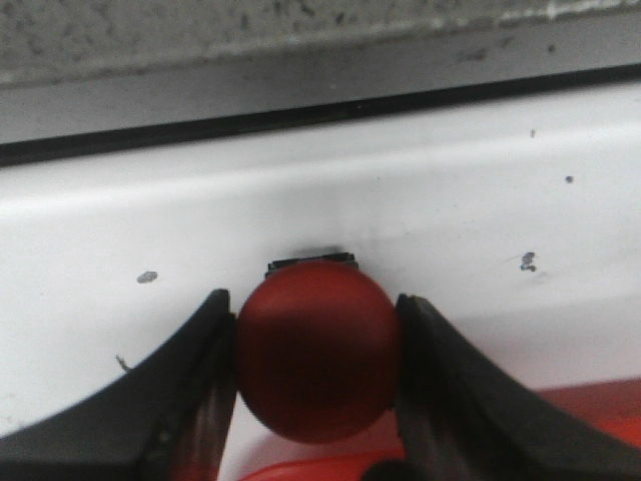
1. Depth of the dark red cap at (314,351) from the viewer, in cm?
10.3 cm, roughly.
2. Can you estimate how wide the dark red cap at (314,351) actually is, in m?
My estimate is 0.035 m.
